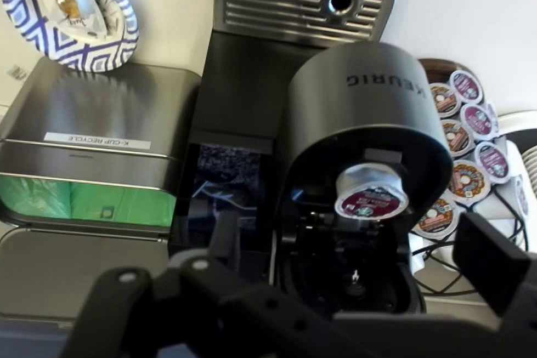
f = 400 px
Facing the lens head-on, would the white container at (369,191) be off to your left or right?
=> left
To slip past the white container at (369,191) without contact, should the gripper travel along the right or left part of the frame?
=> left
